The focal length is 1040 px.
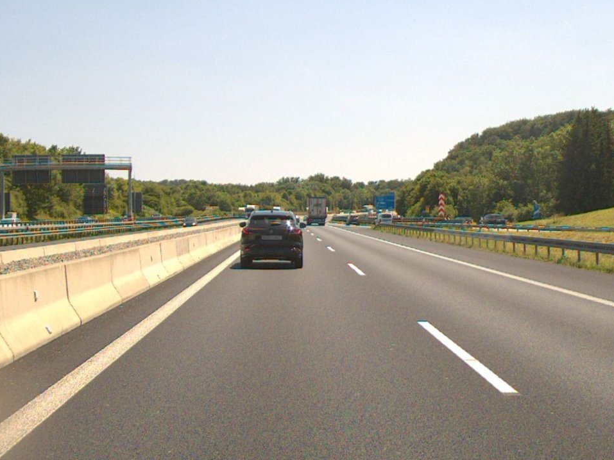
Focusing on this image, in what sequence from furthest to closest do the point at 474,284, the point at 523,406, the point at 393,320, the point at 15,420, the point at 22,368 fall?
the point at 474,284 > the point at 393,320 > the point at 22,368 > the point at 523,406 > the point at 15,420

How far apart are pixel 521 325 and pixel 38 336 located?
260 inches

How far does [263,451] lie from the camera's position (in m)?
6.73

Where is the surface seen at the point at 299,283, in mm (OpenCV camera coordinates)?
(-175, 1119, 22704)

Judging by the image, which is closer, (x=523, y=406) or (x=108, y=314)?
(x=523, y=406)

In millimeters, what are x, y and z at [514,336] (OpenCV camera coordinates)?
(2620, 1286, 13104)

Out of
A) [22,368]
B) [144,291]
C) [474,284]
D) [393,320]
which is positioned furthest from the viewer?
[474,284]

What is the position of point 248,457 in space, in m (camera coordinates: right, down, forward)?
(-0.37, 1.36, 6.53)

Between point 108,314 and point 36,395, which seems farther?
point 108,314

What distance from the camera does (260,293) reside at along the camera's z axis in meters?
19.6

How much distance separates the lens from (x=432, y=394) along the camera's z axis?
8.87 meters

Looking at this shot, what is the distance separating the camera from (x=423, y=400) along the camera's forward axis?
8.54 m

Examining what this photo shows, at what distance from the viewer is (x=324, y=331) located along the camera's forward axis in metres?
13.4

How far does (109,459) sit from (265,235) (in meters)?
21.7

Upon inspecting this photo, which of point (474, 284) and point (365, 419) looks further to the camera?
point (474, 284)

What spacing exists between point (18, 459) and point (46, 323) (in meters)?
5.94

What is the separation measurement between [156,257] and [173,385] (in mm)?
13672

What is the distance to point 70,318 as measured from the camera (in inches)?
532

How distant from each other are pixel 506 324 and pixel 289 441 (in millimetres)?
8104

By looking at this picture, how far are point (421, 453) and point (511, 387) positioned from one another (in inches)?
108

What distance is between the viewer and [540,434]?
7203mm

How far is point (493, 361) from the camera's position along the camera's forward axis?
11.0 meters

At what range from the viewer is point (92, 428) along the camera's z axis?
7.28m
